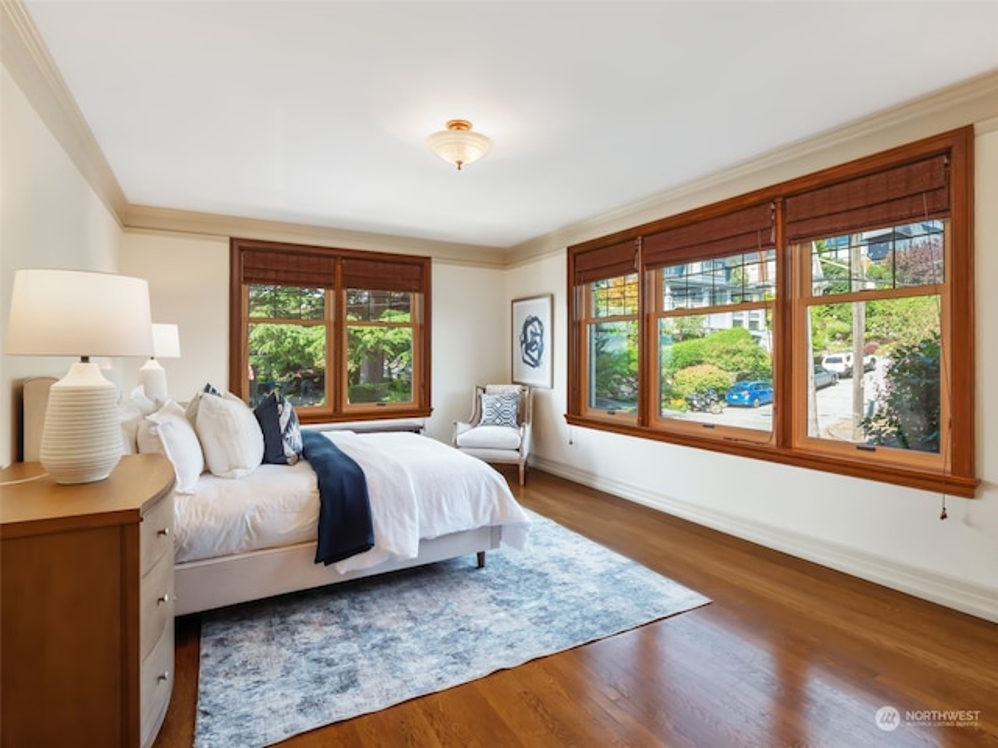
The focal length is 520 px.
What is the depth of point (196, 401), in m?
2.836
